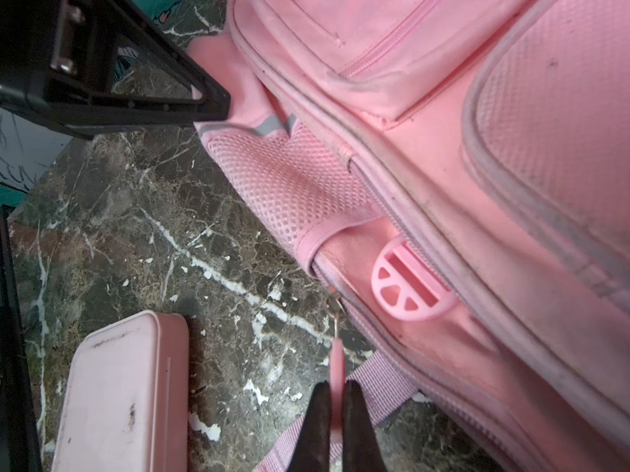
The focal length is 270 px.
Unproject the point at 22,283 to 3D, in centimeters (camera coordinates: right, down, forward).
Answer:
(-35.4, 5.5, 34.5)

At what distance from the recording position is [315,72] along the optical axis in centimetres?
14.5

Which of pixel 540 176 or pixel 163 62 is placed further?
pixel 163 62

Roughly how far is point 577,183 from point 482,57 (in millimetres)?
66

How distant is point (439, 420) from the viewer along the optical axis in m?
0.119

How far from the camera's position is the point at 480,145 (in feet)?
0.314

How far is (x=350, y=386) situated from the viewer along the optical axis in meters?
0.083

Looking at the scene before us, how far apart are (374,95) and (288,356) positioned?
0.470 feet

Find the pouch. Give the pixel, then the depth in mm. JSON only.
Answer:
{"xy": [122, 388], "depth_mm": 173}

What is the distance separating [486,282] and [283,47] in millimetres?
158

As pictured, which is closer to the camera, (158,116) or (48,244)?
(158,116)

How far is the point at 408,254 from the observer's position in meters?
0.102

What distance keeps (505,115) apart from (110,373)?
25.8 centimetres

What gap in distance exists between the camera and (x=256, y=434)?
0.156 metres

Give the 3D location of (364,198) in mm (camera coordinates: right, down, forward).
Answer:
(23, -16, 120)

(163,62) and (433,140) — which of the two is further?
(163,62)

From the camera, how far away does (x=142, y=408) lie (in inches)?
6.34

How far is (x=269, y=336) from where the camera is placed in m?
0.174
